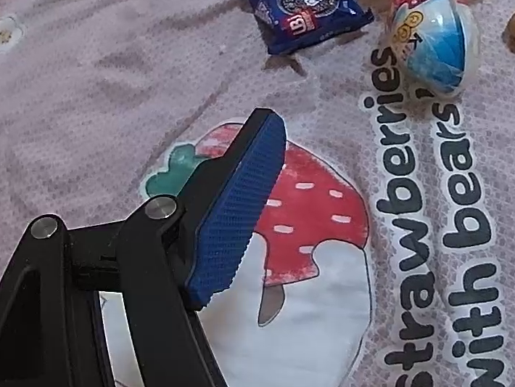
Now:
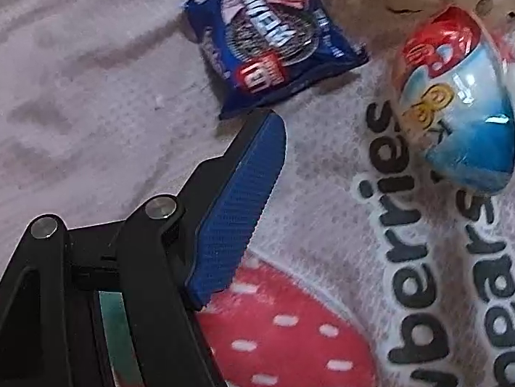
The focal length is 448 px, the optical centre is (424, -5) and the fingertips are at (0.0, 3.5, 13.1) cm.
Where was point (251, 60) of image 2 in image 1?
[293, 14]
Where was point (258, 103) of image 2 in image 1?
[296, 44]
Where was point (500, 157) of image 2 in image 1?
[455, 58]
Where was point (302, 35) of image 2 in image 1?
out of view
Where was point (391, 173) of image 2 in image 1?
[387, 91]
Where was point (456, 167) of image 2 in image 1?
[425, 65]
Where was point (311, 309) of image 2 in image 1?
[324, 178]
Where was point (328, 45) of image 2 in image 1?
[346, 7]
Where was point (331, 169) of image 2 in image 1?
[344, 91]
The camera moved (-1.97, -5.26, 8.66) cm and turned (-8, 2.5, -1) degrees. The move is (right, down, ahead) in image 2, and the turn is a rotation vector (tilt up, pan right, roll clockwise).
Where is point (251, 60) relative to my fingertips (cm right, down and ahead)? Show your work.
In image 1: (293, 14)
Lens distortion: significant, but it mostly cancels in the depth
Corrected for the turn = (293, 14) rotated by (8, -2.5, 1) degrees = (271, -51)
Parallax in y = -51 - 60 = -111 px
Pixels from centre = -51 - (-5) = -46 px
Depth = (focal length * move down - pixels from centre * move ahead) / parallax = (448 * (-5.26) - (-46) * 8.66) / (-111) = (-2356.48 - (-398.36)) / (-111) = -1958.12 / (-111) = 17.6 cm
Right of the camera ≈ -7.3 cm
Down from the camera ≈ 2.8 cm
Offset = (right, down, depth) - fingertips = (-7.3, 2.8, 17.6) - (0.0, 3.5, 13.1) = (-7.3, -0.7, 4.5) cm
Would closing now pinch that exact spot? no
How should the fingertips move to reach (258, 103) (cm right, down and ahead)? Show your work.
In image 1: (296, 44)
Lens distortion: significant, but it mostly cancels in the depth
Corrected for the turn = (296, 44) rotated by (8, -2.5, 1) degrees = (275, -21)
Parallax in y = -21 - 103 = -124 px
Pixels from centre = -21 - (-5) = -16 px
Depth = (focal length * move down - pixels from centre * move ahead) / parallax = (448 * (-5.26) - (-16) * 8.66) / (-124) = (-2356.48 - (-138.56)) / (-124) = -2217.92 / (-124) = 17.9 cm
Right of the camera ≈ -7.1 cm
Down from the camera ≈ 4.6 cm
Offset = (right, down, depth) - fingertips = (-7.1, 4.6, 17.9) - (0.0, 3.5, 13.1) = (-7.1, 1.1, 4.8) cm
Would closing now pinch that exact spot? no
